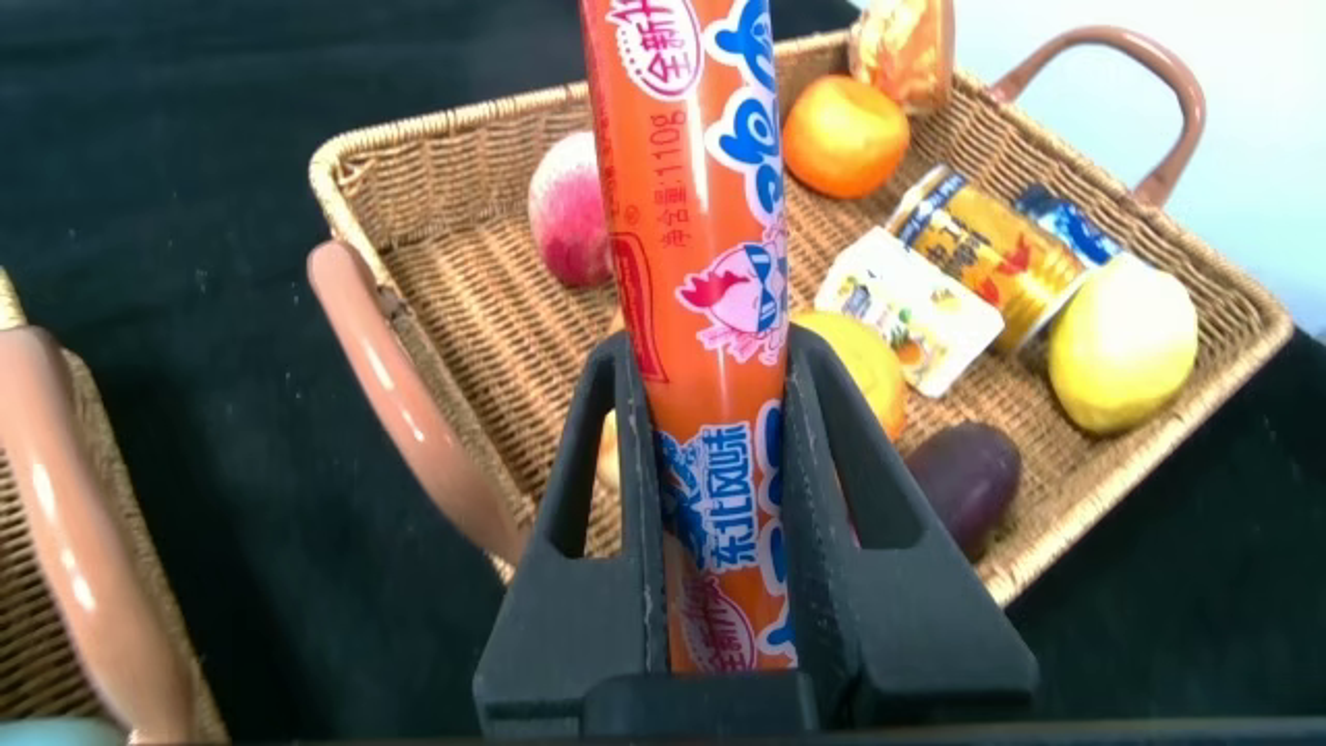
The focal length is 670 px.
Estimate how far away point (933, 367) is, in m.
0.324
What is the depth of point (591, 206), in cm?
30.0
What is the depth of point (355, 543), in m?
0.261
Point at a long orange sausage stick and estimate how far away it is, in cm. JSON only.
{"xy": [695, 228], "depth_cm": 9.5}
